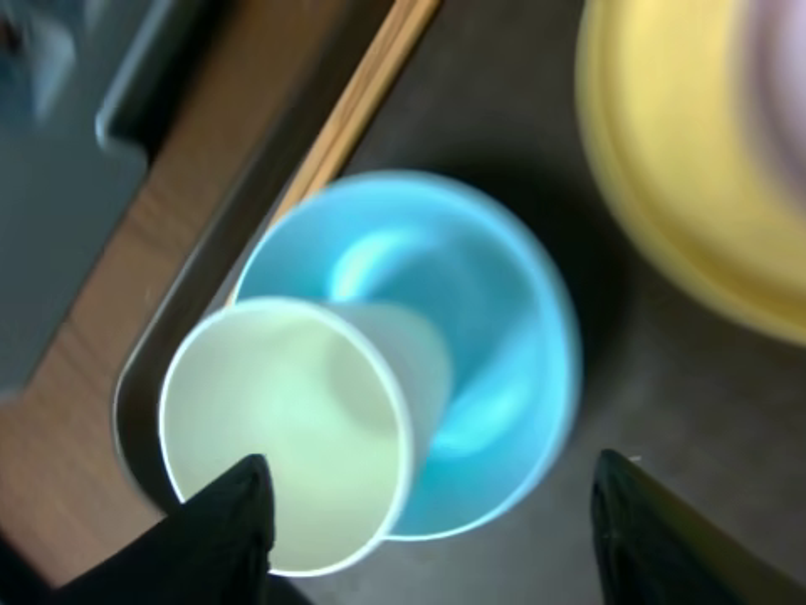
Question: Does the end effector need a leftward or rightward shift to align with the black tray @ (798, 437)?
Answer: From what I can see, right.

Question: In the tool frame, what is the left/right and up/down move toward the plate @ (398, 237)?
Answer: Shift it 0.009 m to the left and 0.008 m up.

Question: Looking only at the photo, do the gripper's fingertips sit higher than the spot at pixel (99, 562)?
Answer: Yes.

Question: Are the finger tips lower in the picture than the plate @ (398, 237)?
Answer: Yes.

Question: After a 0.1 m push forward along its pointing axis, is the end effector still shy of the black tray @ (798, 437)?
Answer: no

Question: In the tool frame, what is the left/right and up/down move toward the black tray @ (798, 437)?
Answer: Aligning the claw with the black tray @ (798, 437) in the gripper's own frame takes 0.131 m to the right and 0.051 m down.

